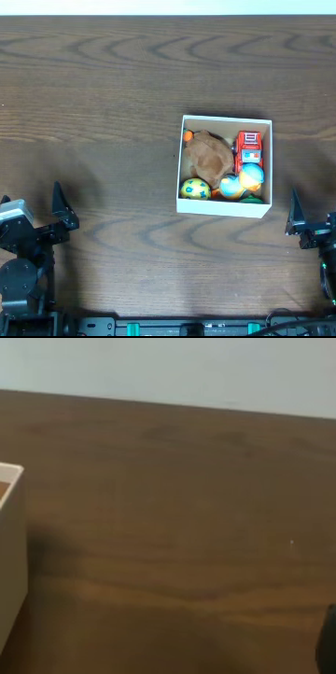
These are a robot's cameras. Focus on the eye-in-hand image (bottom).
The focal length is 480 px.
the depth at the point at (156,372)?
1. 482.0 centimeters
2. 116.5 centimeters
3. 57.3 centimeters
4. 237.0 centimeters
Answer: 3. 57.3 centimeters
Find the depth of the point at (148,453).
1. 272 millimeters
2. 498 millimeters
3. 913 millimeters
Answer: 2. 498 millimeters
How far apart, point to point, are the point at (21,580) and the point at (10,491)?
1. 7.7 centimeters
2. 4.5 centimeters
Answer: 1. 7.7 centimeters
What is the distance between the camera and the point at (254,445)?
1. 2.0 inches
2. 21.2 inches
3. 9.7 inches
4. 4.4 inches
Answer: 2. 21.2 inches
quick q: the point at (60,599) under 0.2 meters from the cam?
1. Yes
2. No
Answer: 2. No
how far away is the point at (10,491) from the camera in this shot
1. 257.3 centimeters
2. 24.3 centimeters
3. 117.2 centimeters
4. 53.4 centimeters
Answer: 2. 24.3 centimeters
